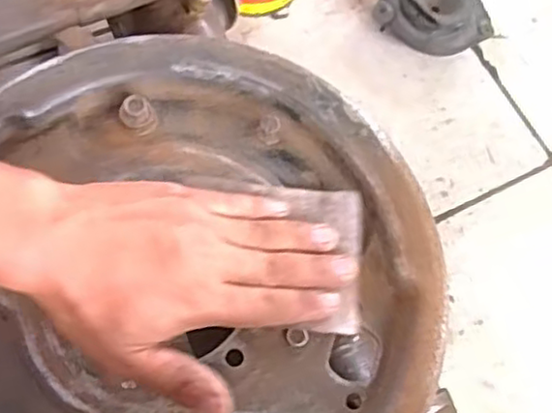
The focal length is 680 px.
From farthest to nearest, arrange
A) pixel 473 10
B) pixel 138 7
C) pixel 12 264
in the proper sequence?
pixel 473 10 > pixel 138 7 > pixel 12 264

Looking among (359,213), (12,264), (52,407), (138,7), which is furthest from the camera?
(138,7)

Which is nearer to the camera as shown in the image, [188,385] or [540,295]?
[188,385]

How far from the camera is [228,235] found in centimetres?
35.8

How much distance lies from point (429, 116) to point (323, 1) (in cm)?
20.5

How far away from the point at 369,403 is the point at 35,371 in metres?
0.178

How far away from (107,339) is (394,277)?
15.9cm

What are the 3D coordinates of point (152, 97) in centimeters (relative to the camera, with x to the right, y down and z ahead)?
(-7.6, -6.7, 41.5)

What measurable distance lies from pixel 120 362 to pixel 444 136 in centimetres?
62.8

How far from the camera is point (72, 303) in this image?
311 mm

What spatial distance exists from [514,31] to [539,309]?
371mm

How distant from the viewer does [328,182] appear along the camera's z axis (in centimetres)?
40.7

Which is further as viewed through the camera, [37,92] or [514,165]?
[514,165]

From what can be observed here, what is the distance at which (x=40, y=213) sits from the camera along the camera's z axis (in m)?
0.299

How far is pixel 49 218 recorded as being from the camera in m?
0.301

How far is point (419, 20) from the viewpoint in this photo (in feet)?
2.843

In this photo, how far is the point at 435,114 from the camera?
0.869 m

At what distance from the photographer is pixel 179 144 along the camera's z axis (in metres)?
0.403

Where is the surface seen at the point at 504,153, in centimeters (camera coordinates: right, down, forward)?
(27.6, -6.4, 86.3)

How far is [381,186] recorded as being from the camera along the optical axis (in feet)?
1.284

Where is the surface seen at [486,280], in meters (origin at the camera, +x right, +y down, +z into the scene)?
(0.237, 0.086, 0.793)

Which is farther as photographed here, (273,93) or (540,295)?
(540,295)

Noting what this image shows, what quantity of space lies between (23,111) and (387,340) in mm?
246
